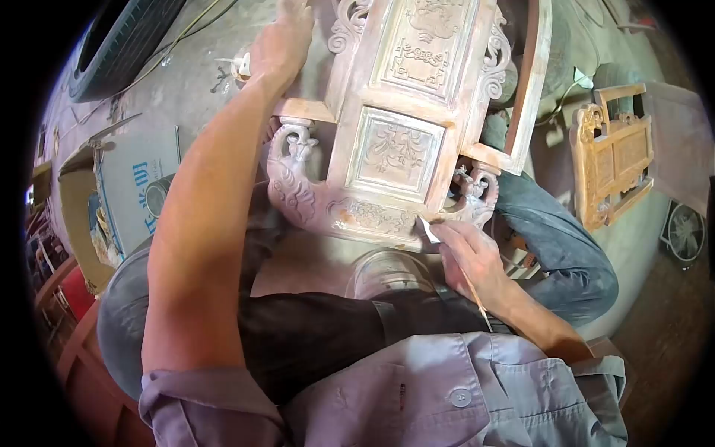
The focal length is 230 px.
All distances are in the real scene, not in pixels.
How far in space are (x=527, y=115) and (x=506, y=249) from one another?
45.8cm

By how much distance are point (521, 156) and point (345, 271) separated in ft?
1.61

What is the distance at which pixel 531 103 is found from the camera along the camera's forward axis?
267mm

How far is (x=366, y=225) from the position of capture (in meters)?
0.34

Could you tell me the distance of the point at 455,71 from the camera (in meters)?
0.25

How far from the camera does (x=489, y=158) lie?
0.31 metres

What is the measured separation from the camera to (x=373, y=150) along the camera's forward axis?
0.30 m

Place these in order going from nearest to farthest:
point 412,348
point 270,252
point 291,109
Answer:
point 412,348 → point 291,109 → point 270,252

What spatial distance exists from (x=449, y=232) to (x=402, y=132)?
14.9cm

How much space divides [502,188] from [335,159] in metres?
0.34

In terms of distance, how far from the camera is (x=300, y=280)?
0.62 meters

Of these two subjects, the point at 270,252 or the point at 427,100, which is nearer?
the point at 427,100

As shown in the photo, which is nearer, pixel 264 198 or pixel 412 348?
pixel 412 348

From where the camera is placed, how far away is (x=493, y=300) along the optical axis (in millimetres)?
273

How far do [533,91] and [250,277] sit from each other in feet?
1.65

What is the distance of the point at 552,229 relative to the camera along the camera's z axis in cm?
34.5

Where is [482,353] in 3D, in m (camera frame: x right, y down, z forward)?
(0.109, 0.129, 0.191)

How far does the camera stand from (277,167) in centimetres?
29.6

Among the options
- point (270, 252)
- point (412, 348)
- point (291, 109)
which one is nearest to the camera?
point (412, 348)

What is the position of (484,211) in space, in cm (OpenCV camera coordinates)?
(17.6, -2.8, 34.4)

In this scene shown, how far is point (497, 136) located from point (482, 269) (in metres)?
0.33

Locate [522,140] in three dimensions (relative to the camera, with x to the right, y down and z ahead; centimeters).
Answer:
(23.7, -14.3, 29.7)

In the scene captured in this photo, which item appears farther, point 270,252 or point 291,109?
point 270,252
